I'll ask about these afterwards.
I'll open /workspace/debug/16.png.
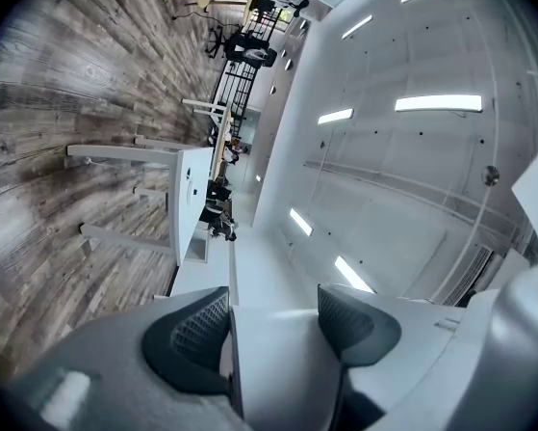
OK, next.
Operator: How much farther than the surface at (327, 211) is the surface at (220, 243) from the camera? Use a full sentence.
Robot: Behind the surface at (327, 211), at a greater camera distance, sits the surface at (220, 243), by 79 cm.
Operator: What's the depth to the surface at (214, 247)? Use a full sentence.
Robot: Relative to the camera, the surface at (214, 247) sits at a depth of 383 cm.
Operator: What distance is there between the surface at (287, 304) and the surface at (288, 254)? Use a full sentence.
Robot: The direct distance between the surface at (287, 304) and the surface at (288, 254) works out to 153 cm.
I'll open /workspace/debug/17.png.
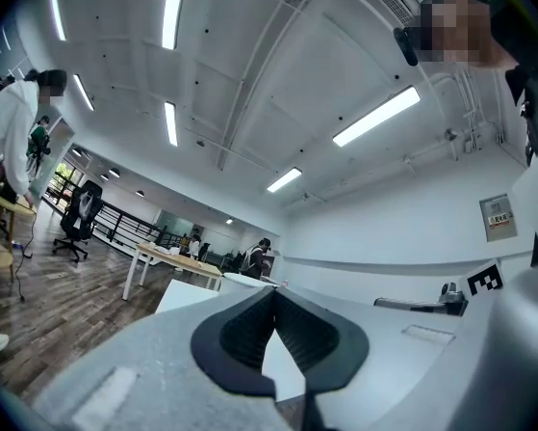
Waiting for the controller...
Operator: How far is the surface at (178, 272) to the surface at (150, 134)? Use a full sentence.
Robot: From the surface at (178, 272) to the surface at (150, 134) it is 410 cm.
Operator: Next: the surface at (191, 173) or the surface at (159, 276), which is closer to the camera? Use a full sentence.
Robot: Of the surface at (191, 173) and the surface at (159, 276), the lower depth value goes to the surface at (159, 276).
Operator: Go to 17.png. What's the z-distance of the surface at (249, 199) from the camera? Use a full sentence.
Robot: The distance between the lens and the surface at (249, 199) is 441 cm.
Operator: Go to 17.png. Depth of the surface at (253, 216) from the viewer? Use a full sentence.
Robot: Looking through the camera, the surface at (253, 216) is about 436 cm away.
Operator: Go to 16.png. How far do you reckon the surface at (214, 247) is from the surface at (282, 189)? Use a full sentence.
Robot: Between the surface at (214, 247) and the surface at (282, 189), the distance is 280 cm.
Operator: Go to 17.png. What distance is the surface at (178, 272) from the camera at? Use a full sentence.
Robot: Relative to the camera, the surface at (178, 272) sits at a depth of 347 cm.
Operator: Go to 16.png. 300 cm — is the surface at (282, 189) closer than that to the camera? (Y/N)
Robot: N
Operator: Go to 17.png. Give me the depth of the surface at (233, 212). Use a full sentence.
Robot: The camera is separated from the surface at (233, 212) by 411 cm.
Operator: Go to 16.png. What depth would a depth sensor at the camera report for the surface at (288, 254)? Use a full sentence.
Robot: The estimated depth of the surface at (288, 254) from the camera is 411 cm.
